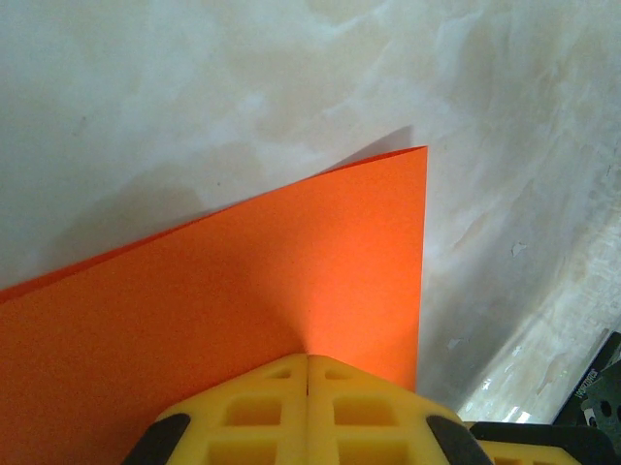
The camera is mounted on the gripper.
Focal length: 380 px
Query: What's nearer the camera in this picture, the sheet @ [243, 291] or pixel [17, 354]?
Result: Pixel [17, 354].
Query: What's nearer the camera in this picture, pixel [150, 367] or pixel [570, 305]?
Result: Pixel [150, 367].
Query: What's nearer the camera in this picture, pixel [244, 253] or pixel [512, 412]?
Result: Pixel [244, 253].
